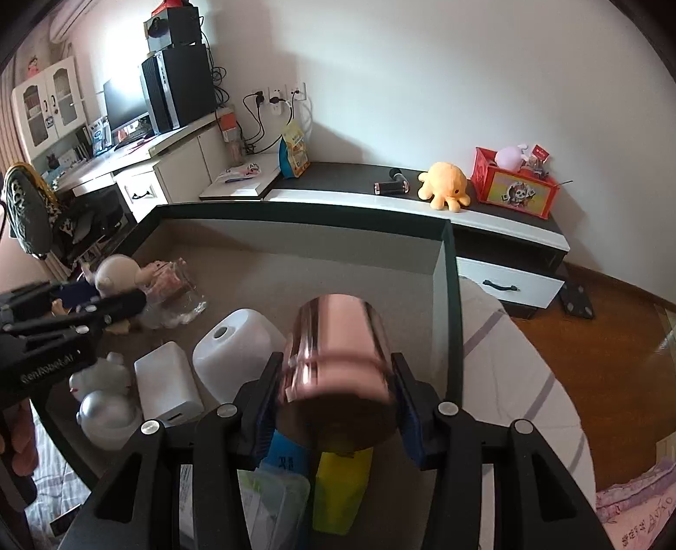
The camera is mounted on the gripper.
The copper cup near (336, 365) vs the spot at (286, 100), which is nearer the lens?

the copper cup near (336, 365)

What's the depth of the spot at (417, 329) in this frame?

about 0.180 metres

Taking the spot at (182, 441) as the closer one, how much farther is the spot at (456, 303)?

about 0.073 metres

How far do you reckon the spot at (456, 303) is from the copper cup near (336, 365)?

about 0.083 metres

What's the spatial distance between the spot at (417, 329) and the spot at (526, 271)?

about 0.920 metres

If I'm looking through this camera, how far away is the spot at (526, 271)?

about 0.826 metres

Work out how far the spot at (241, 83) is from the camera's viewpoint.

about 0.941 metres

